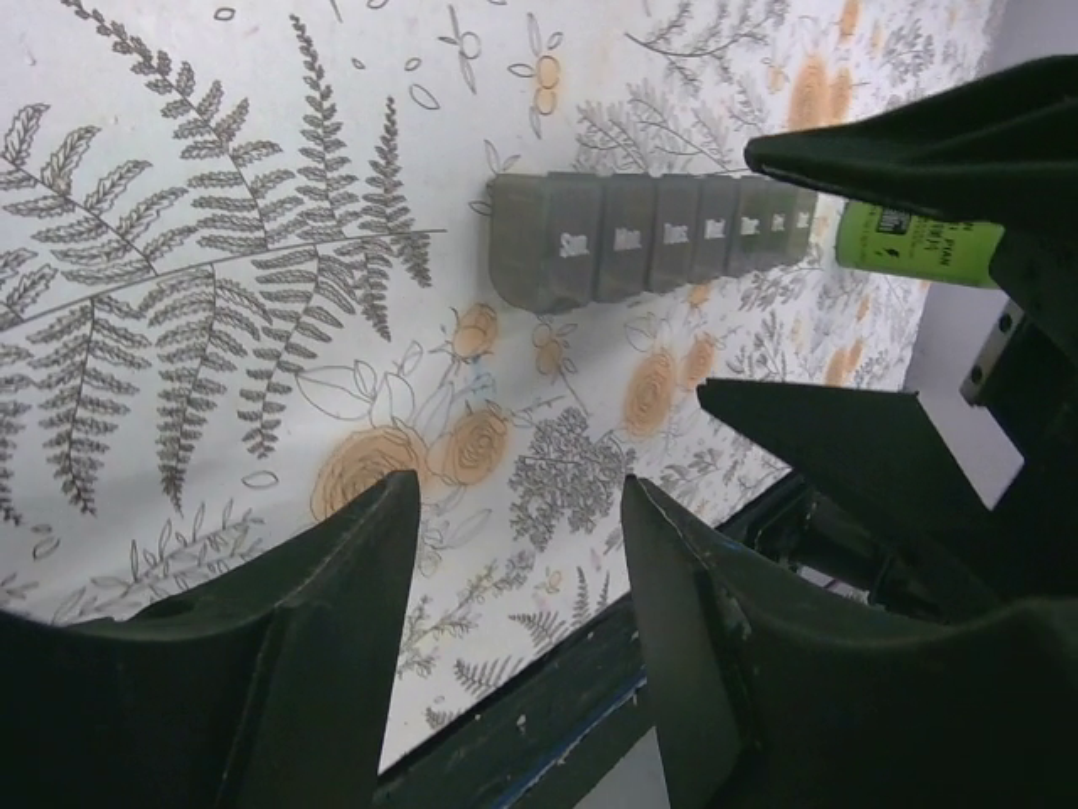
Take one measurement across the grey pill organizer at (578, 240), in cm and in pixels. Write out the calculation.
Physical size ≈ 3.7 cm
Edge pixels: (651, 291), (653, 178)
Size in the image = sqrt((653 - 651)^2 + (291 - 178)^2) = 113 px
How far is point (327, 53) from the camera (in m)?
0.147
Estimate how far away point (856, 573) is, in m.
0.474
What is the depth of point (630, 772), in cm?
42.2
